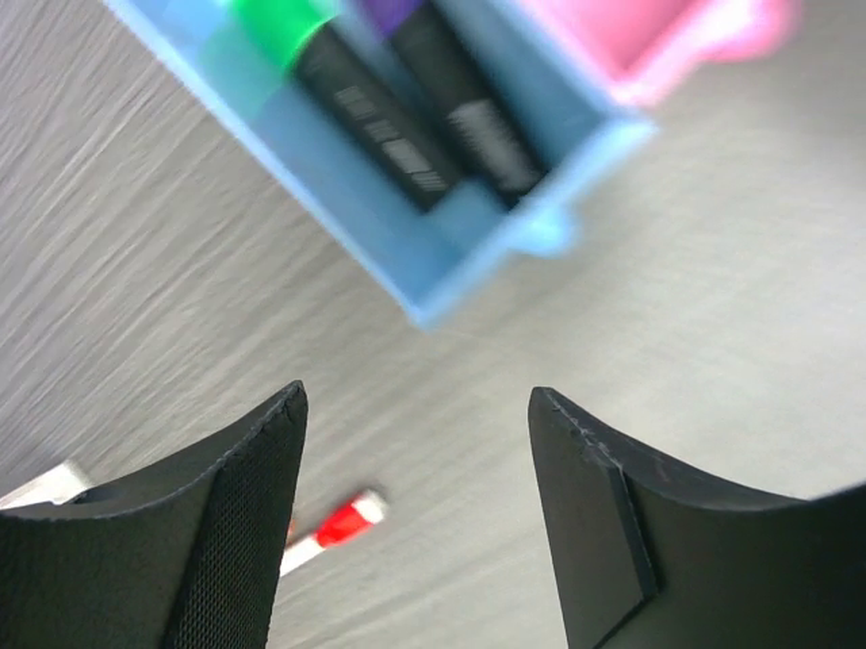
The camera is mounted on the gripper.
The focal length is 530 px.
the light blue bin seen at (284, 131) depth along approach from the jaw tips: 7.6 centimetres
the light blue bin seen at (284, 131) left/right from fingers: Left 4.4 centimetres
